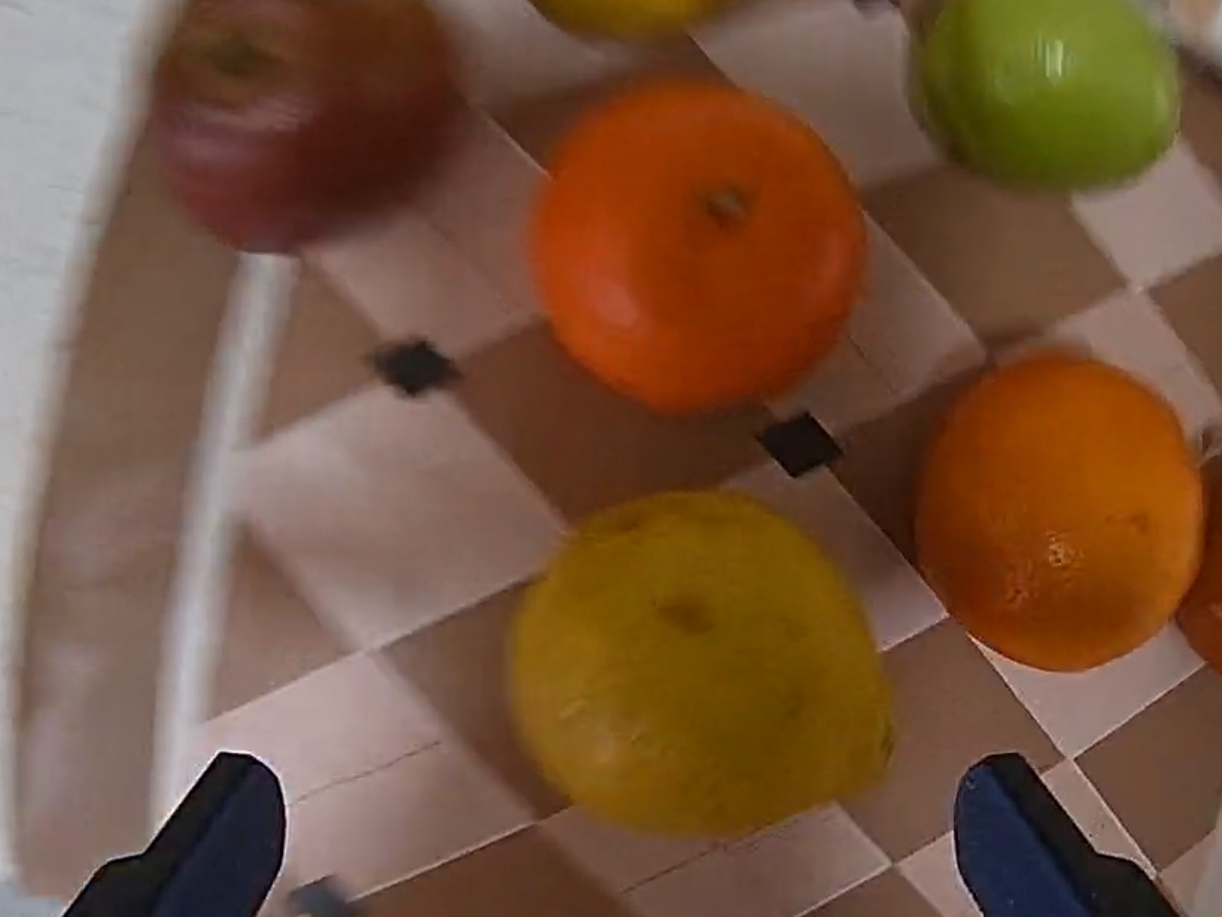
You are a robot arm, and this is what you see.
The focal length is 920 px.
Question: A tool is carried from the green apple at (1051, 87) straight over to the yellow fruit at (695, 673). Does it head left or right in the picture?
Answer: left

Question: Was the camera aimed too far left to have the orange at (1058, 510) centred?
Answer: yes

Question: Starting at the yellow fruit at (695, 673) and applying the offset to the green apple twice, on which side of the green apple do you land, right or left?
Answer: right

